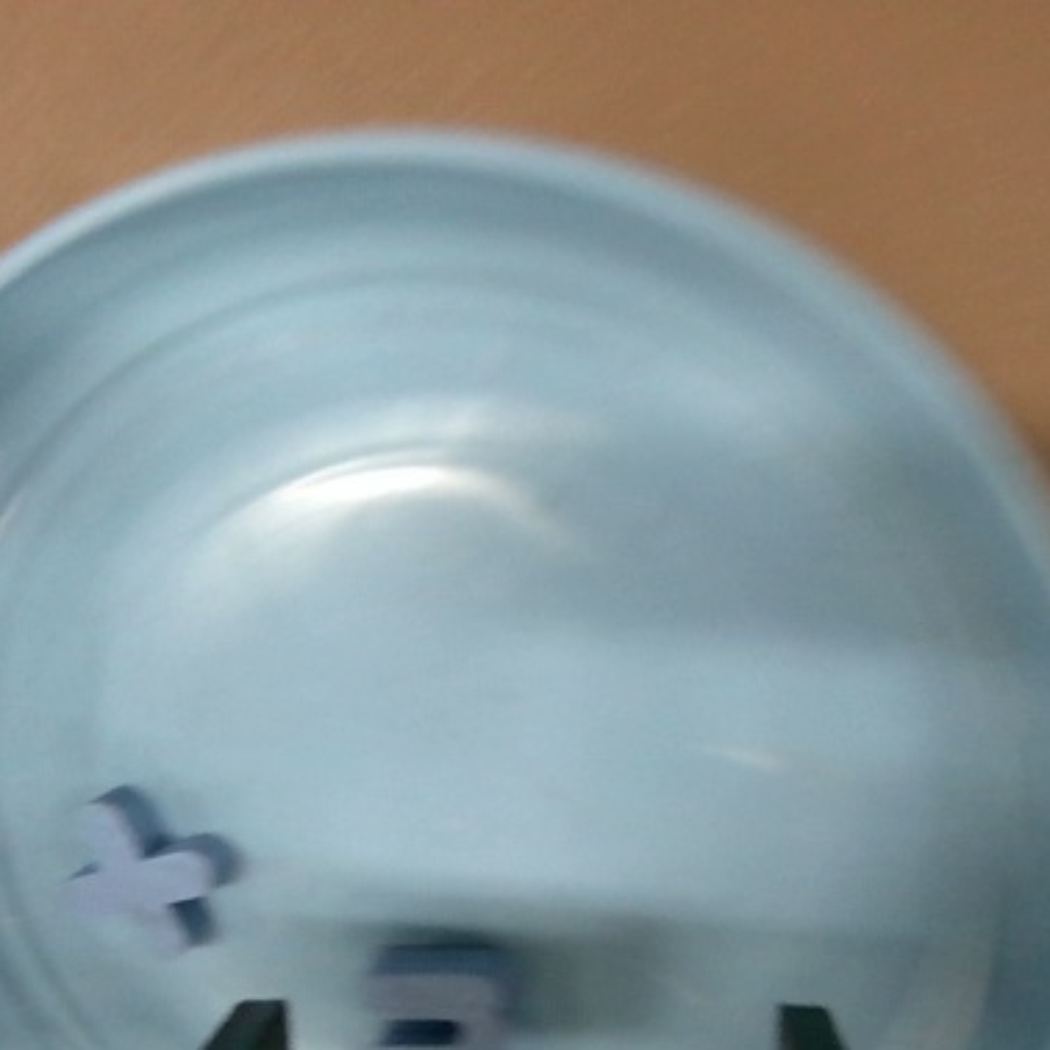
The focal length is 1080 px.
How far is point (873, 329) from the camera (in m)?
0.131
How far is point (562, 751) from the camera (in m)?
0.173
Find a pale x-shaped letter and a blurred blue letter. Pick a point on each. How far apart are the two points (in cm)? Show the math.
Pale x-shaped letter: at (145, 881), depth ≈ 17.6 cm
Blurred blue letter: at (445, 1023), depth ≈ 18.4 cm
Difference in the image plane ≈ 5.5 cm
Depth difference = 18.4 − 17.6 = 0.8 cm
Distance = √(difference in the image plane² + depth difference²) = √(5.5² + 0.8²) = 5.6 cm
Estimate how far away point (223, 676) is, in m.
0.174
